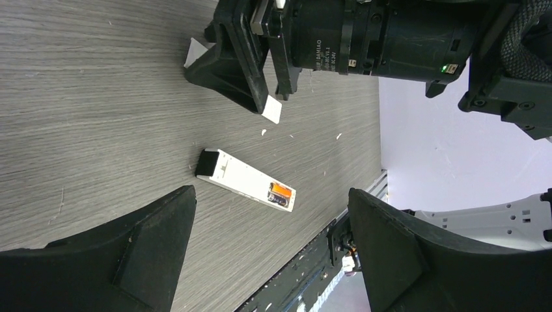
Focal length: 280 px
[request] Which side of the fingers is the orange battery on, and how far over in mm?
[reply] 12 millimetres to the right
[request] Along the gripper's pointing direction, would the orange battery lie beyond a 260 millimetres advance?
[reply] no
